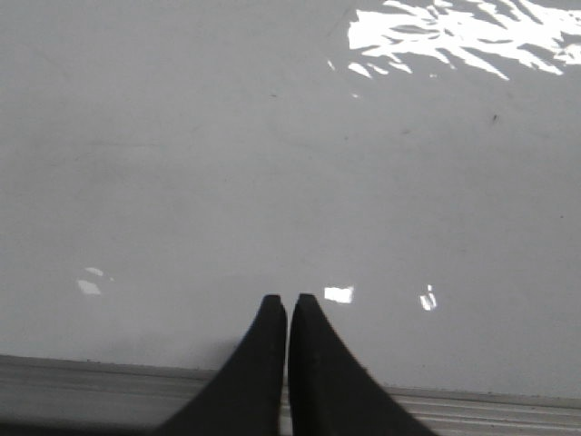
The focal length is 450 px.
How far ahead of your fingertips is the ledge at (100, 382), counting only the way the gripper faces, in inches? 1.1 inches
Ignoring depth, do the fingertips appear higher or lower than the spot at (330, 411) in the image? higher
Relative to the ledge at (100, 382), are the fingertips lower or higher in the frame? higher
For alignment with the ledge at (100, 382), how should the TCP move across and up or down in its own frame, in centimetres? 6.5 centimetres left and 4.2 centimetres down
